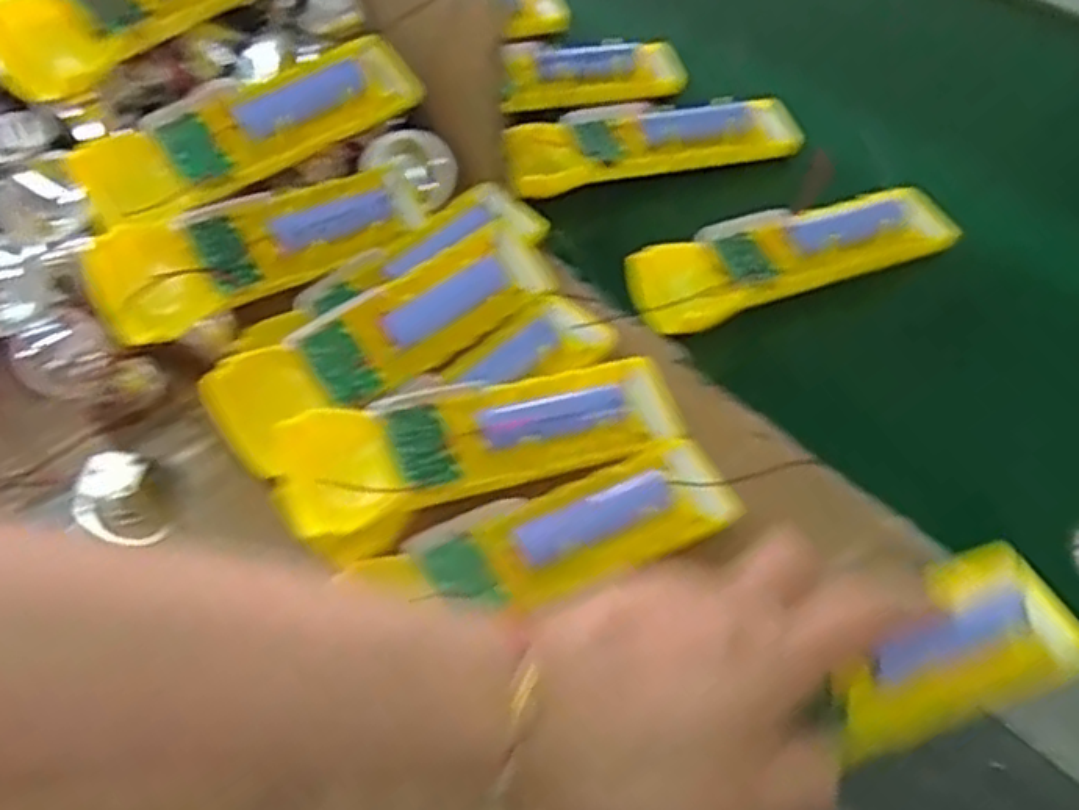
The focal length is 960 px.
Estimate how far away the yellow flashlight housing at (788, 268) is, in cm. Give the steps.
Edge pixels: (632, 303), (934, 202)
Physical size ≈ 16.0 cm
Size in pixels = √((934 − 632)² + (303 − 202)²) = 318 px
Distance from the camera = focal length × physical size ÷ size in pixels = 960 × 16.0 ÷ 318 = 48.3 cm
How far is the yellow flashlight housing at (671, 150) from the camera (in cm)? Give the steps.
Edge pixels: (509, 164), (792, 114)
Physical size ≈ 16.3 cm
Size in pixels = √((792 − 509)² + (164 − 114)²) = 287 px
Distance from the camera = focal length × physical size ÷ size in pixels = 960 × 16.3 ÷ 287 = 54.5 cm
